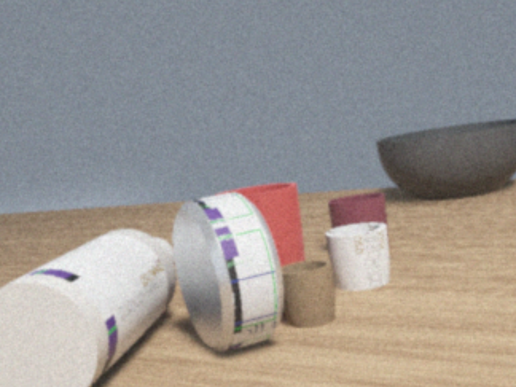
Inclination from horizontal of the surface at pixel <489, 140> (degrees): 86°
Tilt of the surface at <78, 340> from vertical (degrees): 0°
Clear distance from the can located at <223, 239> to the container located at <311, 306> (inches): 0.6 inches
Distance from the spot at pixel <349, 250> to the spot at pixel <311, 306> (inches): 3.1 inches
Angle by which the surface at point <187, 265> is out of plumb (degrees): 0°
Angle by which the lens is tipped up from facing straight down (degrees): 84°
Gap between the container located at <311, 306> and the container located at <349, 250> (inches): 1.8 inches
